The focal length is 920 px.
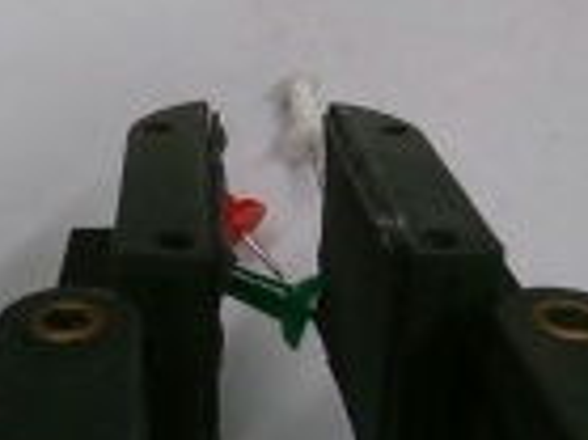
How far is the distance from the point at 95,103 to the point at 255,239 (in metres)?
0.033

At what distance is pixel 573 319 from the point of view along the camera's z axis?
7.6 centimetres

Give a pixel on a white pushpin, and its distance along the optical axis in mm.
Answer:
(298, 129), 142 mm

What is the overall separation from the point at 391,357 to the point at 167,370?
19mm

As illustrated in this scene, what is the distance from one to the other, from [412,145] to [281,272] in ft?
0.144

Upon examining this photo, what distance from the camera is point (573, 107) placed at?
0.162m

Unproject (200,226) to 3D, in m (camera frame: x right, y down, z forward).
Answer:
(-0.008, 0.001, 0.081)

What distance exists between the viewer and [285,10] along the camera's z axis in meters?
0.157

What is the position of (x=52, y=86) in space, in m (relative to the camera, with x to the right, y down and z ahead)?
(-0.037, -0.021, 0.138)

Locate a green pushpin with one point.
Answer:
[277,298]

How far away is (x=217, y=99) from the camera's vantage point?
0.145m

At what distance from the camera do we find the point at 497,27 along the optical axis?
167mm

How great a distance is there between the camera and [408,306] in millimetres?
78

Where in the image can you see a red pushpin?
(239,222)

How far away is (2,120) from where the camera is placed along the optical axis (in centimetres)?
13.3

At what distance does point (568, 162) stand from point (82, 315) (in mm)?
105

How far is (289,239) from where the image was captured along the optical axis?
5.33 inches

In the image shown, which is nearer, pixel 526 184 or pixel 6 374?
pixel 6 374
